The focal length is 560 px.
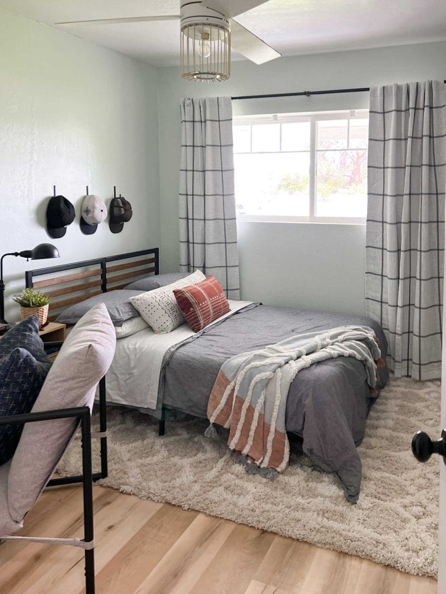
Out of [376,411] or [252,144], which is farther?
[252,144]

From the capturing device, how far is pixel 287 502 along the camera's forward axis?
2662mm

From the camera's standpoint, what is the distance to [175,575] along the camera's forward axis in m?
2.19

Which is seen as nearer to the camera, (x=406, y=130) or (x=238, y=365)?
(x=238, y=365)

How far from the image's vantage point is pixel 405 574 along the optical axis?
86.6 inches

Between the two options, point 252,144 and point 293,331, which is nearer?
point 293,331

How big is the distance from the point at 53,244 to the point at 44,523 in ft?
6.65

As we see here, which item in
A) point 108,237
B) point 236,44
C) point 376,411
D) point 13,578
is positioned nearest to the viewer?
point 13,578

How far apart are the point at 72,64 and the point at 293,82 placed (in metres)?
1.75

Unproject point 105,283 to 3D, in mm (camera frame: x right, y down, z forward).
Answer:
(-930, -108, 4443)

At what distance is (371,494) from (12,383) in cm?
177

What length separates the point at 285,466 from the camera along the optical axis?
2.91 meters

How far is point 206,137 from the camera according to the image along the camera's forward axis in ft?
15.8

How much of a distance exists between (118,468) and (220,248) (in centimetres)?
241

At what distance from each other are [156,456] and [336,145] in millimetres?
2921

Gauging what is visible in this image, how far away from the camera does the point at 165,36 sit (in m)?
4.01

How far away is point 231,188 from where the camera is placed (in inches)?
190

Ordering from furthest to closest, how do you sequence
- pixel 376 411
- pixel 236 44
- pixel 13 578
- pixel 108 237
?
pixel 108 237 > pixel 376 411 > pixel 236 44 > pixel 13 578

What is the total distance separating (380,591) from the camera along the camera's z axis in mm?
2108

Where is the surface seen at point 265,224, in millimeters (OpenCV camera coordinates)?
(367, -632, 4878)

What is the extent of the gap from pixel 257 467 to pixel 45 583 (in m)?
1.20

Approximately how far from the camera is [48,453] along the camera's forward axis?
1.89 metres

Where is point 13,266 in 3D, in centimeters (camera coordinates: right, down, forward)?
(-134, -20, 357)
